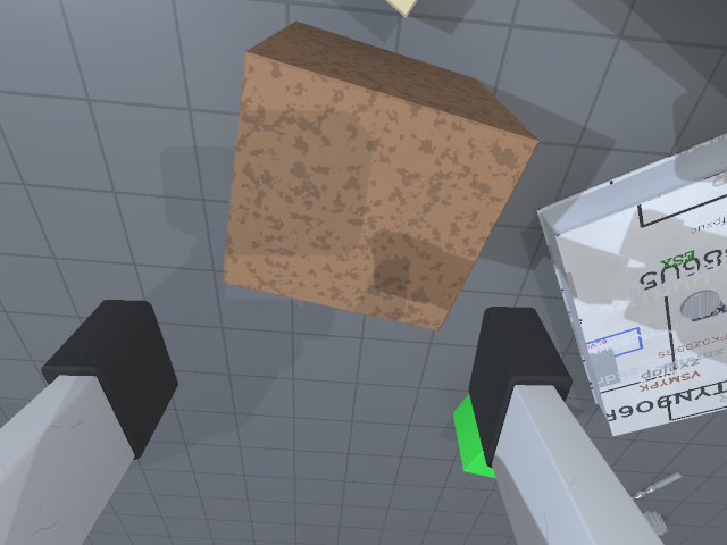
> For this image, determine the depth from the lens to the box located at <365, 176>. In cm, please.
13.1cm
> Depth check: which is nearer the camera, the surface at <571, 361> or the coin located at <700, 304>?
the coin located at <700, 304>
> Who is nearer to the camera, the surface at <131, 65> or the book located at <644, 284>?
the surface at <131, 65>
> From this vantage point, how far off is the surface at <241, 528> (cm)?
48.5cm
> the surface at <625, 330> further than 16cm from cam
yep
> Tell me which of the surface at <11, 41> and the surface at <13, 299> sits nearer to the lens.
the surface at <11, 41>
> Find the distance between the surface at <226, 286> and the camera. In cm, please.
27.7cm
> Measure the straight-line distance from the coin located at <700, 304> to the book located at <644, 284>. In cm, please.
3.7cm
